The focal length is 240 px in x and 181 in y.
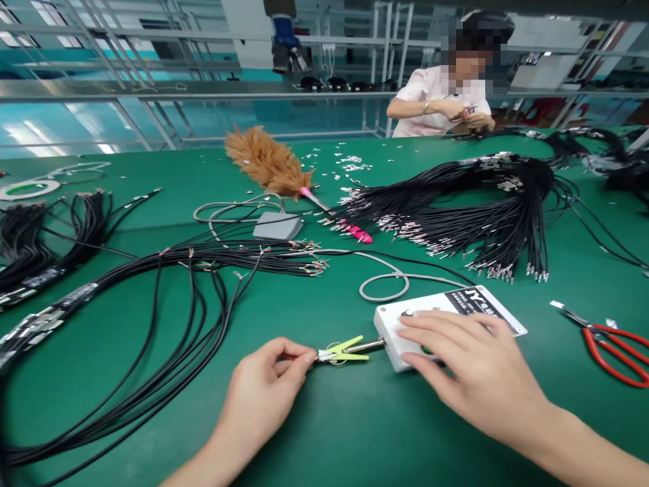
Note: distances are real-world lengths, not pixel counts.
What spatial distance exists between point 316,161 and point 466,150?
1.960 ft

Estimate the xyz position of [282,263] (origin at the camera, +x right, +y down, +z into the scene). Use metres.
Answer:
(-0.070, 0.046, 0.427)

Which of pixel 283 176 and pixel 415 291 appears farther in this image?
pixel 283 176

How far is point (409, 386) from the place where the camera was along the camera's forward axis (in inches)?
10.36

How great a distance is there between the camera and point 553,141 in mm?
922

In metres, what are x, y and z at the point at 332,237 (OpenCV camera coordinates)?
(0.018, -0.015, 0.483)

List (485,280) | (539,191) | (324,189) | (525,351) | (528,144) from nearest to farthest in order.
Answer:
(525,351) < (485,280) < (539,191) < (324,189) < (528,144)

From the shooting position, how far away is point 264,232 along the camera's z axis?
48.5cm

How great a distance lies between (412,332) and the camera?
218mm

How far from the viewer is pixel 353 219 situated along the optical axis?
49.6cm

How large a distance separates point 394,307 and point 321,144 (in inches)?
36.17

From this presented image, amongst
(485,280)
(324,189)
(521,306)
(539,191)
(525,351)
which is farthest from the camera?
(324,189)

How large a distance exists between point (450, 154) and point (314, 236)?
747 millimetres

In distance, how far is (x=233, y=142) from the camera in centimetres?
79.3

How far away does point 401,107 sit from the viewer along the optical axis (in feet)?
3.087

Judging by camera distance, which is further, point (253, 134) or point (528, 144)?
point (528, 144)

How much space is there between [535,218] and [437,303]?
0.354m

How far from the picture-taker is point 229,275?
0.431m

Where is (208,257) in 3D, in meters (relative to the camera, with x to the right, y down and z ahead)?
(-0.194, 0.032, 0.445)

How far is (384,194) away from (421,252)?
21.7 cm

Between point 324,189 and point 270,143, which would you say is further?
point 270,143

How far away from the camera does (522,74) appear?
236.8 centimetres

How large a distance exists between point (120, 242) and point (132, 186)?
28.6 centimetres
